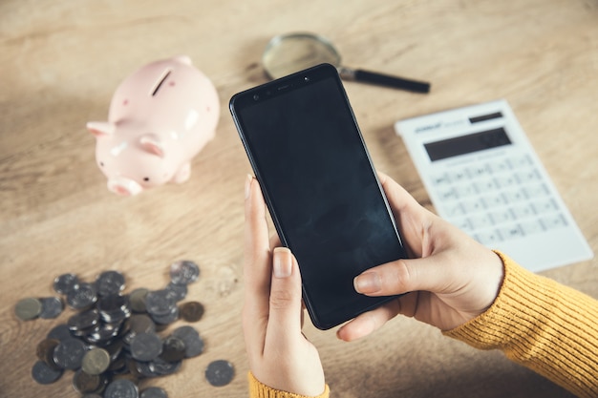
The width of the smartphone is 73 millimetres.
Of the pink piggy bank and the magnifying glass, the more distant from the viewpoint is the magnifying glass.
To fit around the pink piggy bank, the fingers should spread 73 millimetres.
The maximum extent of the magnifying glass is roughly 144 millimetres.
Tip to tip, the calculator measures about 167 millimetres.
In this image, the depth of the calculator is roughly 668 millimetres.
